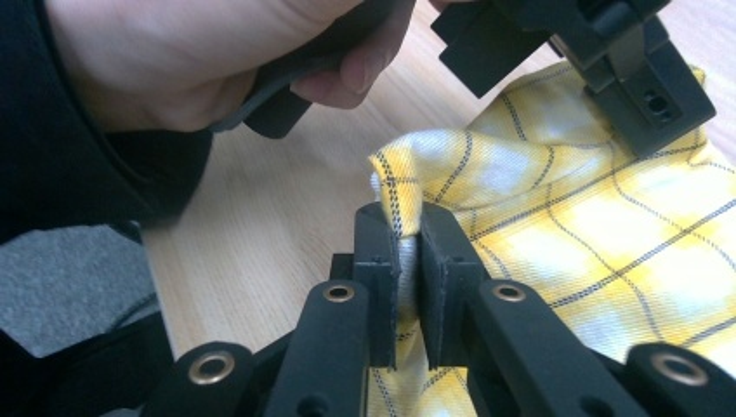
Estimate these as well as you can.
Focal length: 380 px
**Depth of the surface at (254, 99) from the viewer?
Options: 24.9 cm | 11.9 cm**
11.9 cm

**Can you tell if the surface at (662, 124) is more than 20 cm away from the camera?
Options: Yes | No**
No

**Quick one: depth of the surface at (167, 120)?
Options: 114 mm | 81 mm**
114 mm

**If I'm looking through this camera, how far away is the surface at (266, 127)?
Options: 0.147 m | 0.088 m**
0.147 m

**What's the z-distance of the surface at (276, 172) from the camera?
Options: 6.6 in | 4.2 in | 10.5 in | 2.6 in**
6.6 in

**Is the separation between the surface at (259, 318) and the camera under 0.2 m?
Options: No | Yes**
Yes

